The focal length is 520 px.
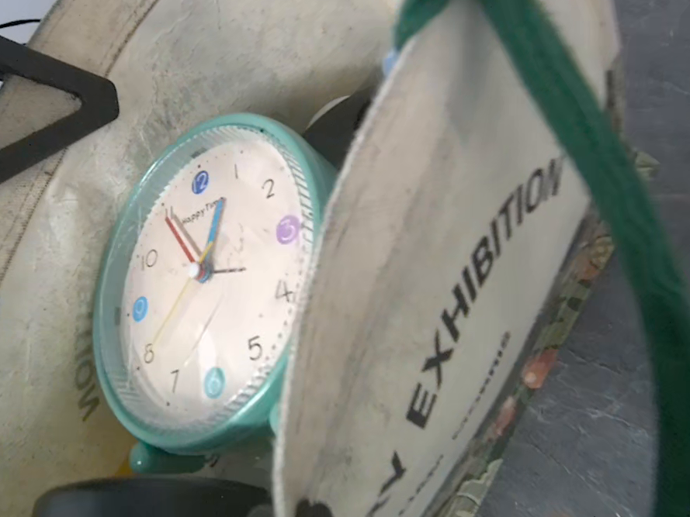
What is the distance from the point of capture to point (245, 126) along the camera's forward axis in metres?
0.208

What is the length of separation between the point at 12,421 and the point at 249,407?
12.1cm

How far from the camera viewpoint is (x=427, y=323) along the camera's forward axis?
0.123m

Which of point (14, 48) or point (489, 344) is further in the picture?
point (14, 48)

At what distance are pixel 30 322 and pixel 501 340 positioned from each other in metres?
0.188

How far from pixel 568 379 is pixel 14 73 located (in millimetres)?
301

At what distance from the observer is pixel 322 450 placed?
4.00 inches

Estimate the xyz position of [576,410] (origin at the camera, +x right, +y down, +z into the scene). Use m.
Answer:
(0.119, 0.074, 0.295)

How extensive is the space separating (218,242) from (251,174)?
0.029 meters

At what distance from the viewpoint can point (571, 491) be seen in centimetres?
28.4

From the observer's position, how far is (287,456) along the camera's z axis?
91mm

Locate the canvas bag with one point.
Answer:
(444, 273)

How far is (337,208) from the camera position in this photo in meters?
0.092

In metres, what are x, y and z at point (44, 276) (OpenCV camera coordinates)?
(-0.132, 0.007, 0.214)

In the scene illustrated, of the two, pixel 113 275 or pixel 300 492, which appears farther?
pixel 113 275

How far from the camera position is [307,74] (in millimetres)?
269

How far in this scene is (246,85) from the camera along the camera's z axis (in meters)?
0.258

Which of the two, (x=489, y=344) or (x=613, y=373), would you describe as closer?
(x=489, y=344)
